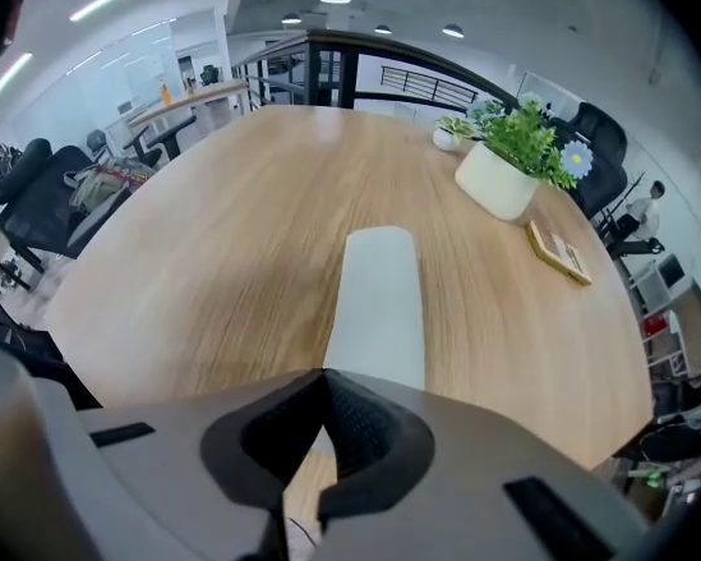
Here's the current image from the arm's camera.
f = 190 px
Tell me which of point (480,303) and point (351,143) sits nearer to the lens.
Closer: point (480,303)

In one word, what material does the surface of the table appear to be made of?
Wood

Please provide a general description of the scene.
The photo shows an office-like room viewed from above a gripper, with a light wooden table in front of it. On the table are a long white object, potted greenery and a small yellow-edged rectangular item. Black chairs, a dark railing and a person in a light top are visible around the table.

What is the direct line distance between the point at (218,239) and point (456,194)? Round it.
Best guess: 0.33 metres.

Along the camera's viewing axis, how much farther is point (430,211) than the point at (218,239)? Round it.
0.07 metres behind.

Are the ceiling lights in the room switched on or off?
Switched on

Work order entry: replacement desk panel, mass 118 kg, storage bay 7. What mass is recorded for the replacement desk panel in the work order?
118 kg

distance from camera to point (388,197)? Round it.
I'd estimate 0.24 metres.

